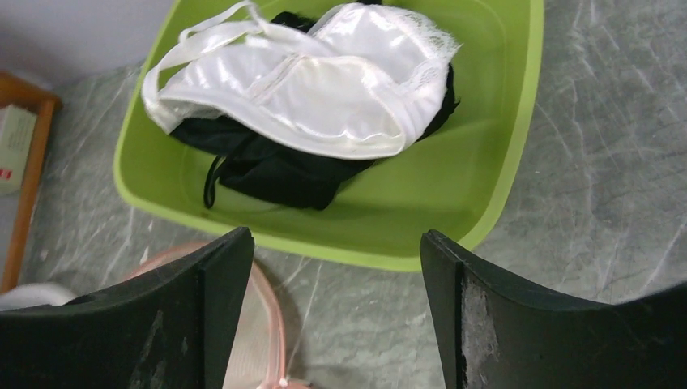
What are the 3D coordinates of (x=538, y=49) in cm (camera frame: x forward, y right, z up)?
(22.2, 12.0, 9.1)

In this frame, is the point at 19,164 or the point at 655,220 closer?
the point at 655,220

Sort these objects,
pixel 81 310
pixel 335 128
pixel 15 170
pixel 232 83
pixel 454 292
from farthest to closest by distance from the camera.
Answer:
pixel 15 170, pixel 232 83, pixel 335 128, pixel 454 292, pixel 81 310

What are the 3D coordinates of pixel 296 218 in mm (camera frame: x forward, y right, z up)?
(330, -50, -24)

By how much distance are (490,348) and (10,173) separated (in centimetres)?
62.4

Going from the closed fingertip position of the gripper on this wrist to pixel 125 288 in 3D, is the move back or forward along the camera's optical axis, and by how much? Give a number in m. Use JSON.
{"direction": "back", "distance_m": 0.066}

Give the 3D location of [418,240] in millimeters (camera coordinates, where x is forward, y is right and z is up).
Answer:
(289, 56, -39)

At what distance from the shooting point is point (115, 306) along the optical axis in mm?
67

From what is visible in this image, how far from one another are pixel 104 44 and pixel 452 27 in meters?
0.460

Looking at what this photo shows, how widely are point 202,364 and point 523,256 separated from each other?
0.788 feet

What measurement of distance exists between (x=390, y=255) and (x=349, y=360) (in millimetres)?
118

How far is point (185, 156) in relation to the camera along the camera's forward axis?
392 mm

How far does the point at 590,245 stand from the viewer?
0.251 metres

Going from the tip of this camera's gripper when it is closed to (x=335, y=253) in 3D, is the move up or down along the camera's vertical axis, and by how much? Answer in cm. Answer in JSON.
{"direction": "down", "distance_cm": 2.1}

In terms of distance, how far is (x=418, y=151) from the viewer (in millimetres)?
310

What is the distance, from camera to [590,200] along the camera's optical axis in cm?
25.9

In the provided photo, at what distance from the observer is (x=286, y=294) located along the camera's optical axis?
322 millimetres

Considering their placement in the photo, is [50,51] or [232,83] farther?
[50,51]

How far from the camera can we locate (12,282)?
0.428m

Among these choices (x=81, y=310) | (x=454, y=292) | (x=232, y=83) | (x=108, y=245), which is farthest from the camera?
(x=108, y=245)

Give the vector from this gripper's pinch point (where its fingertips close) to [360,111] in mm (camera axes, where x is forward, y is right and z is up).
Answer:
(87, 13, 73)

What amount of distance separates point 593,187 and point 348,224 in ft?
0.635

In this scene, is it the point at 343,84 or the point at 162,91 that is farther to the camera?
the point at 162,91

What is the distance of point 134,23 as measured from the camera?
0.446 m

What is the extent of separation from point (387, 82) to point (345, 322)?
19.5cm

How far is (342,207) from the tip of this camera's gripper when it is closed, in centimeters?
17.2

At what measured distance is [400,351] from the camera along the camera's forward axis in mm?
275
